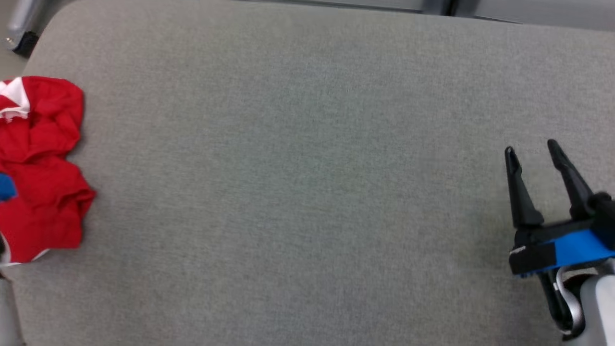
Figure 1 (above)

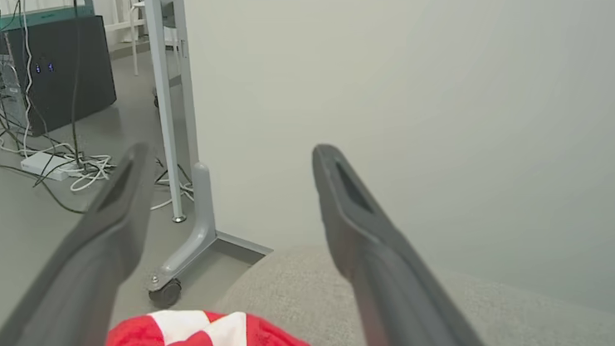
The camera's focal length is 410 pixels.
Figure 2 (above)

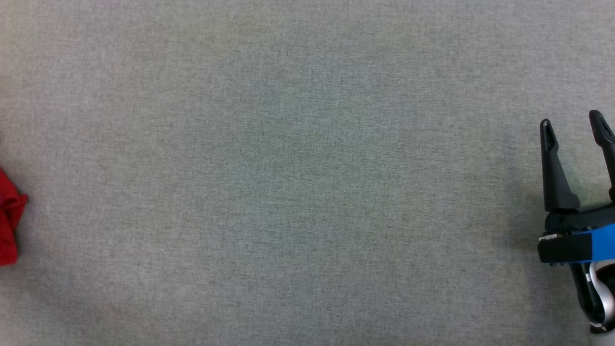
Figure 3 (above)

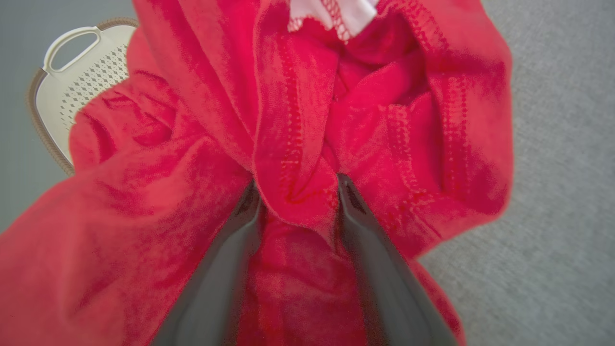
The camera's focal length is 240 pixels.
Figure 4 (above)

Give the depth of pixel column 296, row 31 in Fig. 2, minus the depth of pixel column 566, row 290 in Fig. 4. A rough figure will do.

59 centimetres.

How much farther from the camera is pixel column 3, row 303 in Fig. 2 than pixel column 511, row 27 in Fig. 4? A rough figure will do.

75 centimetres.

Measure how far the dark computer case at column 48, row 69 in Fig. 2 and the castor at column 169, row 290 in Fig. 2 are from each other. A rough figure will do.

127 centimetres.

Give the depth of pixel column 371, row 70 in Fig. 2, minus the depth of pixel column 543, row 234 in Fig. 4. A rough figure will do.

57 centimetres.

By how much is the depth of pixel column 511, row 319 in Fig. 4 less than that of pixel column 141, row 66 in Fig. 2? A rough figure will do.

251 centimetres.

